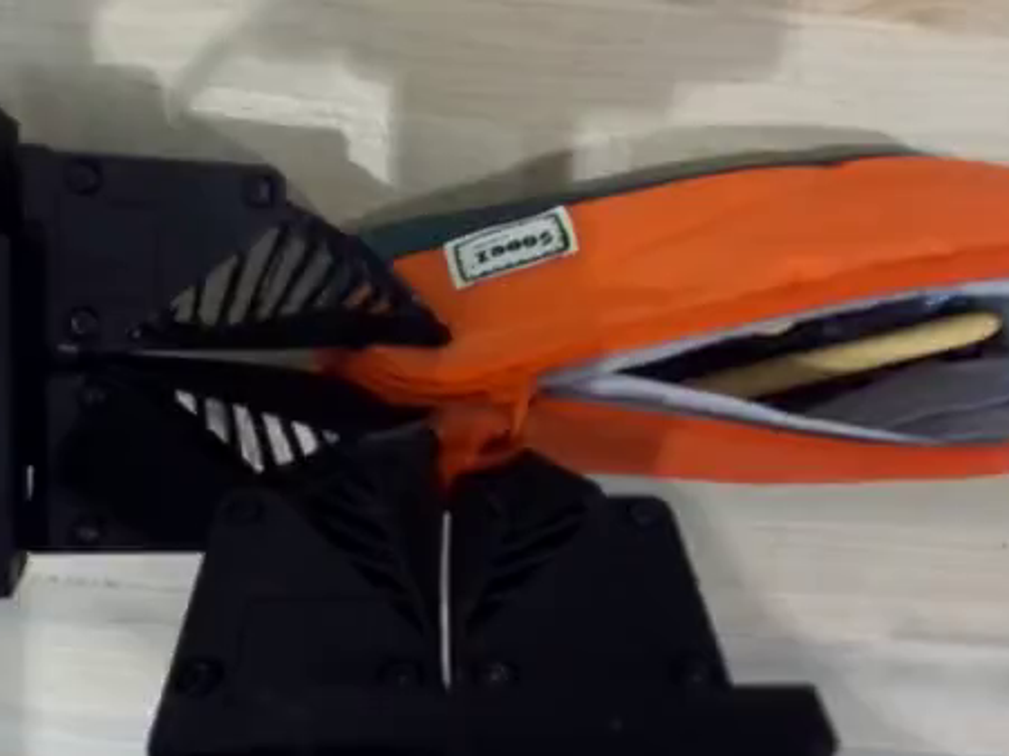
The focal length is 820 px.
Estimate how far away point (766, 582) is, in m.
0.327
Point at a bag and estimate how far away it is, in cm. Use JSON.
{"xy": [855, 278], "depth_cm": 20.6}
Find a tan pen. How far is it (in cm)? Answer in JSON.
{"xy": [784, 372], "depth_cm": 25.8}
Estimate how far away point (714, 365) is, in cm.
25.6
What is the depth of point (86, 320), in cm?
16.9
